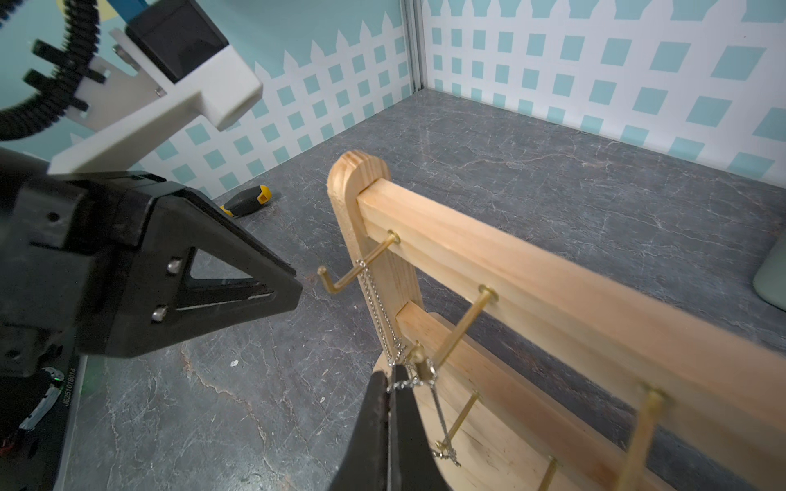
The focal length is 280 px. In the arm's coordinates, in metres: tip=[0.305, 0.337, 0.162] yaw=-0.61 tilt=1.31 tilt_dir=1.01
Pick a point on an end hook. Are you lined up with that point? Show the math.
End hook: at (361, 265)
Spot straight below the gripper: (428, 481)
Error right in the image ≈ -0.005 m
Error up in the image ≈ 0.032 m
Image right, in the arm's axes = (cos(yaw), sin(yaw)) = (cos(-0.61), sin(-0.61)) = (0.820, -0.573)
Image up, in the arm's axes = (-sin(yaw), cos(yaw)) = (0.573, 0.820)
Move = error right × image right + error up × image up = -0.005 × (0.820, -0.573) + 0.032 × (0.573, 0.820) = (0.014, 0.029) m
New position = tip + move = (0.305, 0.337) + (0.014, 0.029) = (0.319, 0.366) m
Distance to move = √(0.014² + 0.029²) = 0.032 m
Lined up (within 0.02 m)? 0.032 ≥ 0.02, so no
